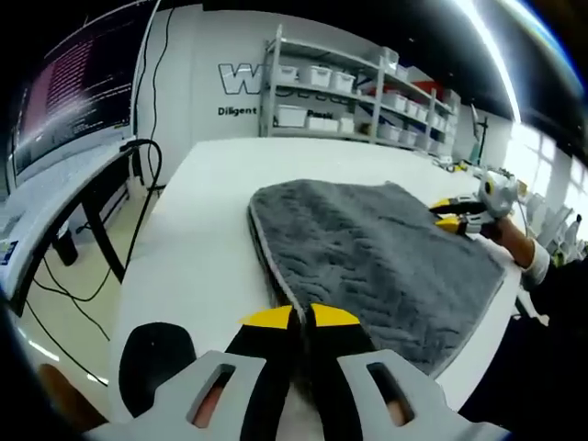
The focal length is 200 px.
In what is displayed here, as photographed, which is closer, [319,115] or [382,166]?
[382,166]

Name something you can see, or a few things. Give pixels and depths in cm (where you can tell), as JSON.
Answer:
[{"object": "white table", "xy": [197, 248], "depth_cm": 21.0}, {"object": "grey fluffy towel", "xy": [377, 253], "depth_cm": 19.7}, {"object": "black round stool", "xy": [156, 358]}]

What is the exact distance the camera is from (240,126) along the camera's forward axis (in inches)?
92.46

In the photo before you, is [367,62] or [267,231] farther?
[367,62]

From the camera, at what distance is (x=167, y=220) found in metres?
0.254

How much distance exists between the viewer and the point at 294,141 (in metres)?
0.941

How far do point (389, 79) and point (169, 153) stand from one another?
339.9 centimetres

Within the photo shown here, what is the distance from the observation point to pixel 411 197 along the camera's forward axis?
1.231ft

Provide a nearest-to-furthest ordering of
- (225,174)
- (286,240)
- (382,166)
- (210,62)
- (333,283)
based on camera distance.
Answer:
(333,283)
(286,240)
(225,174)
(382,166)
(210,62)

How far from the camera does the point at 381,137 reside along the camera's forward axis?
290.1 centimetres

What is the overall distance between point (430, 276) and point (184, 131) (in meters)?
2.613

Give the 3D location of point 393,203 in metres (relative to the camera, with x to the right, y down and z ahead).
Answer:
(0.181, -0.031, 0.336)

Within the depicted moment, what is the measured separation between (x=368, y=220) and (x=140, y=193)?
276.5cm

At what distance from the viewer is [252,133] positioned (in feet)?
8.091

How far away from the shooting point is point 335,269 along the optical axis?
0.604 feet

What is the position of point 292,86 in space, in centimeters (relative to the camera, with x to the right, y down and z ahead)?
(-5.5, -147.0, 179.7)

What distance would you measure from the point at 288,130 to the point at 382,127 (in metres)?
1.793

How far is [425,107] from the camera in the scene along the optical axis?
114.59 inches
